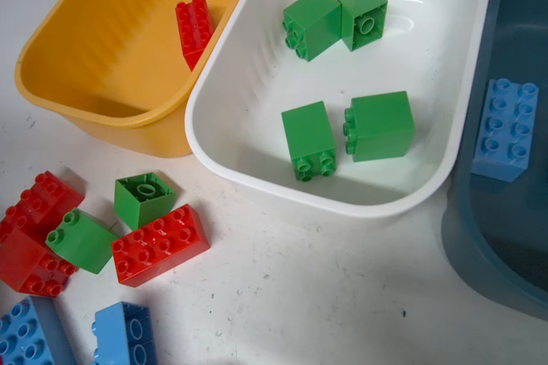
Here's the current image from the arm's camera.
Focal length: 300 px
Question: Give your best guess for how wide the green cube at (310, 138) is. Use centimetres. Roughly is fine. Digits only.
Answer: 3

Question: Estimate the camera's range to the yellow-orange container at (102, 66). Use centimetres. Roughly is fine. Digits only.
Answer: 30

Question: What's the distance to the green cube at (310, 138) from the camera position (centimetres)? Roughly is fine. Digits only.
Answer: 21

